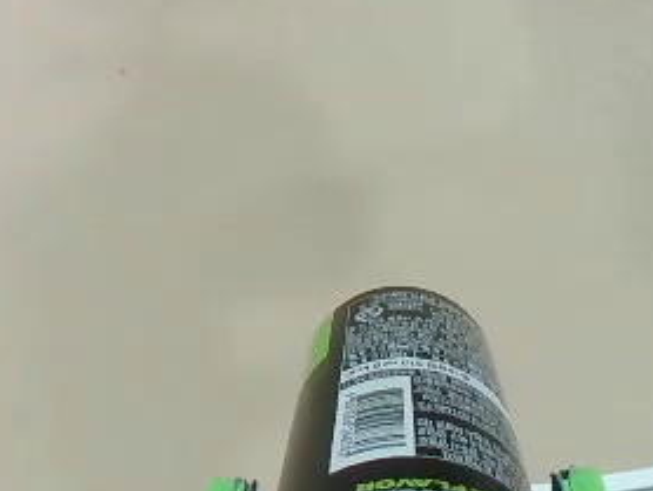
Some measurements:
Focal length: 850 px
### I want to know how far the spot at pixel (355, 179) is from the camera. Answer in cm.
roughly 41.6 centimeters

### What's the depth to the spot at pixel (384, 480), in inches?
roughly 5.3 inches

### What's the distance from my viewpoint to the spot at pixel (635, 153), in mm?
roughly 404 millimeters

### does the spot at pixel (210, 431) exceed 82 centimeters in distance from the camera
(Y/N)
N

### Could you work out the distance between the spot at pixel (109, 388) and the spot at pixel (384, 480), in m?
roughly 0.348 meters

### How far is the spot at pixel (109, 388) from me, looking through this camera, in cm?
roughly 45.4 centimeters

